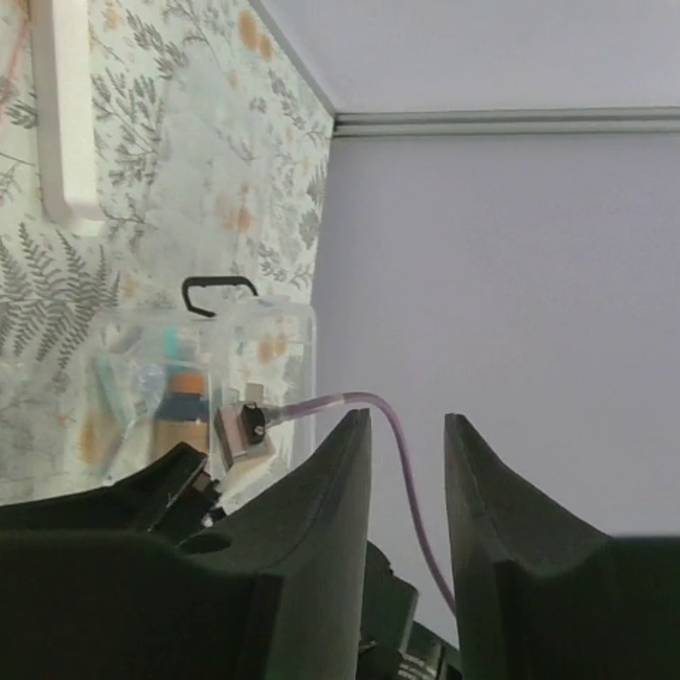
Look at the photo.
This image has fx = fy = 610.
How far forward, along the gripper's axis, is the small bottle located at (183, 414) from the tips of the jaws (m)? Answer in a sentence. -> To be level with the small bottle located at (183, 414), the gripper must still advance 0.206 m.
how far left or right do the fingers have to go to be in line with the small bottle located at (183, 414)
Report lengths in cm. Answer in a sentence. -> The side-to-side move that centers the gripper on the small bottle located at (183, 414) is 19.8 cm to the left.
